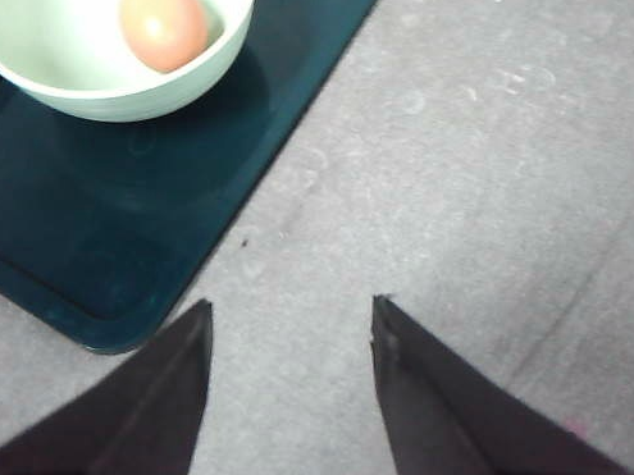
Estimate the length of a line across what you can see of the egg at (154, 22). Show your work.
Actual size ≈ 4.1 cm
Edges: (124, 38), (197, 1)
Size in the image = √((197 − 124)² + (38 − 1)²) = 82 px
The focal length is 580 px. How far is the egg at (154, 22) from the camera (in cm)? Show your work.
Distance from the camera = focal length × actual size / size in the image = 580 × 4.1 / 82 = 29.0 cm
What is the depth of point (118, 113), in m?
0.26
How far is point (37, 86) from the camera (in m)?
0.24
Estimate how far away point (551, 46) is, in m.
0.32
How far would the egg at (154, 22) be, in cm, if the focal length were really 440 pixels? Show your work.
Distance from the camera = focal length × actual size / size in the image = 440 × 4.1 / 82 = 22.0 cm
